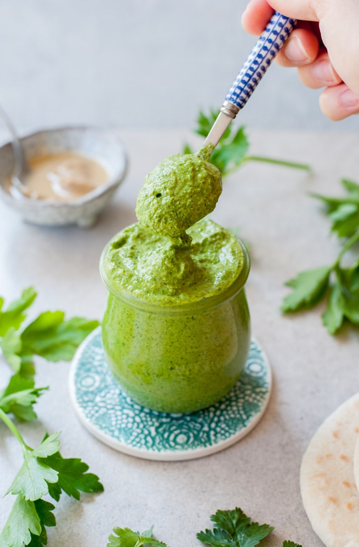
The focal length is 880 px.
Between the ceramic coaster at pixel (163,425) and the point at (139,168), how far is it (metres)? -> 0.253 m
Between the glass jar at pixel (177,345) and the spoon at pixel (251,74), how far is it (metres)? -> 0.129 m
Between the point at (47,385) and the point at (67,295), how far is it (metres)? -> 0.076 m
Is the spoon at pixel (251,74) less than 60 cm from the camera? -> yes
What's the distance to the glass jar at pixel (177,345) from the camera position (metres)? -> 0.404 m
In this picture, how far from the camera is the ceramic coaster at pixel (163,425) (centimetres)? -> 43.7 cm
